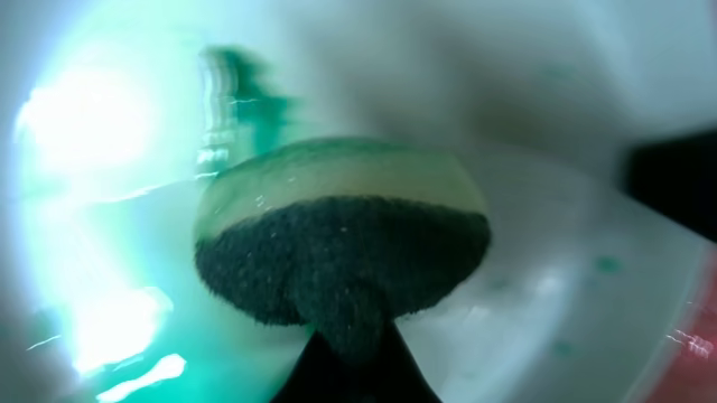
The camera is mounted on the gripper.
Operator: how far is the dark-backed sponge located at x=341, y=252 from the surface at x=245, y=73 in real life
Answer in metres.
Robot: Roughly 0.043 meters.
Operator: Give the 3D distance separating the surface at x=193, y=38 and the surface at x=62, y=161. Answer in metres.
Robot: Roughly 0.037 meters.
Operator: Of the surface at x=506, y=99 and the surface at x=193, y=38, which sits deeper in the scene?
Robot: The surface at x=506, y=99.
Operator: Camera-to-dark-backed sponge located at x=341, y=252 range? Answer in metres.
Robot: Roughly 0.078 meters.
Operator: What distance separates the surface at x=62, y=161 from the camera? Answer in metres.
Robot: Roughly 0.074 meters.
